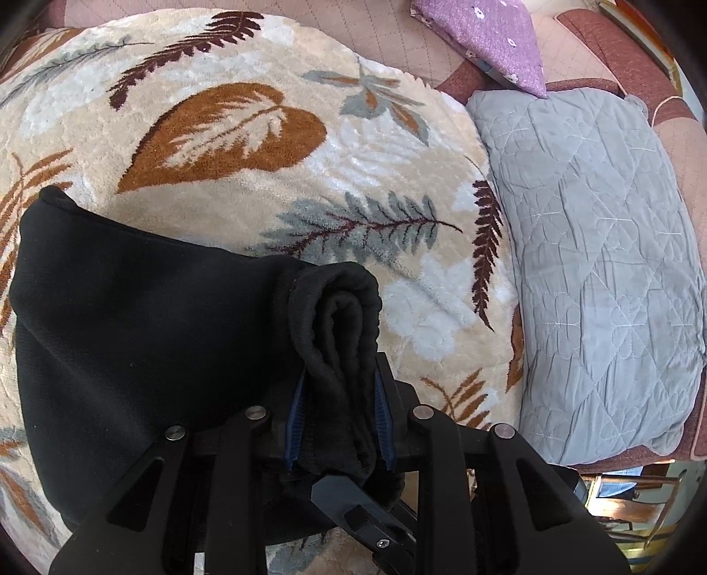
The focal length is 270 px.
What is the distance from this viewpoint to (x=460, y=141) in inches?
12.54

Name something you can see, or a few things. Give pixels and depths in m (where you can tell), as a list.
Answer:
- purple flowered cushion [490,35]
- cream blanket [248,145]: 0.173 m
- grey quilted pillow [596,266]

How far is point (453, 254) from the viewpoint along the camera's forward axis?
25.0 centimetres

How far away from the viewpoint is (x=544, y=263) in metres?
0.259

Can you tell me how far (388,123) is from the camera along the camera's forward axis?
253 millimetres

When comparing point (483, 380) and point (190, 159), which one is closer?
point (190, 159)

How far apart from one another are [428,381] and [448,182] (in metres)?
0.214

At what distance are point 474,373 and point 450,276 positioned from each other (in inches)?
3.87

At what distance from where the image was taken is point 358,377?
0.109 m

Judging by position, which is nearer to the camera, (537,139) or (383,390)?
(383,390)

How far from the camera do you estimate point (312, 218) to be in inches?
7.29

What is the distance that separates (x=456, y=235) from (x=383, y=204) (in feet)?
0.308

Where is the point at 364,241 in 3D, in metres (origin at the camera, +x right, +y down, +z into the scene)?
(0.018, -0.036, 0.199)

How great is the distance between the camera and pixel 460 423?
21.1cm

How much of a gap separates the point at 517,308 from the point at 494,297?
64 millimetres

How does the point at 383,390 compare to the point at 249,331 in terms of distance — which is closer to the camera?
the point at 383,390

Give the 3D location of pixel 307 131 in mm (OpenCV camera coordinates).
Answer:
(-27, -133, 200)

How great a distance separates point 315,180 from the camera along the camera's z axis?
19.3 cm
